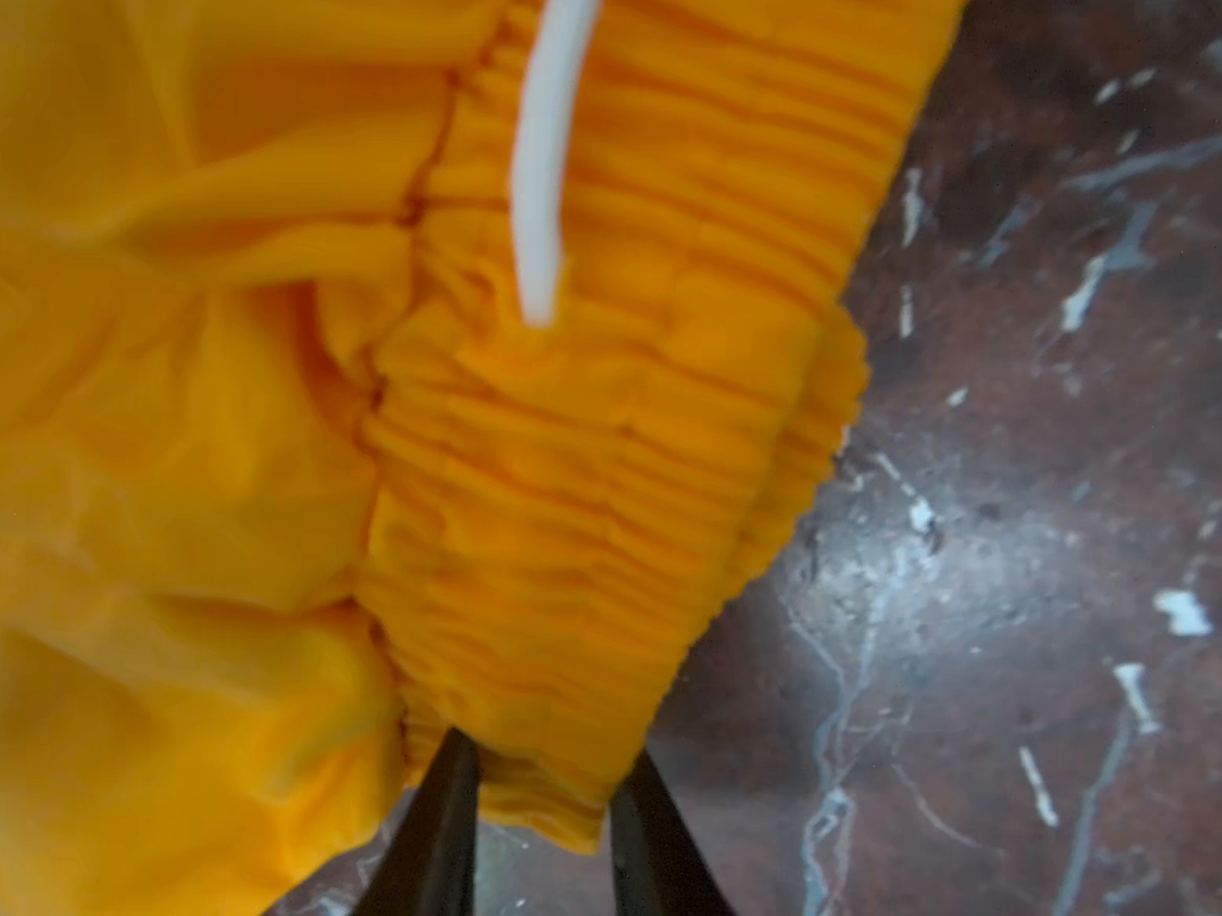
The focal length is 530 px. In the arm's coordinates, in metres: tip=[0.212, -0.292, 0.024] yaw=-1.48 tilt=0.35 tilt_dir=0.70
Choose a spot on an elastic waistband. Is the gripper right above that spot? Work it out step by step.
Elastic waistband: at (573, 521)
Going straight down, the gripper lands at: (544, 764)
Gap right in the image ~ 0.007 m
Gap up in the image ~ 0.046 m
Image right, in the arm's axes = (cos(yaw), sin(yaw)) = (cos(-1.48), sin(-1.48)) = (0.091, -0.996)
Image up, in the arm's axes = (-sin(yaw), cos(yaw)) = (0.996, 0.091)
Move = gap right * image right + gap up * image up = 0.007 * (0.091, -0.996) + 0.046 * (0.996, 0.091) = (0.046, -0.003) m
Goal = tip + move = (0.212, -0.292) + (0.046, -0.003) = (0.258, -0.295) m
Length of the move = sqrt(0.046**2 + (-0.003)**2) = 0.046 m
Lined up (within 0.02 m)? 0.046 >= 0.02, so no
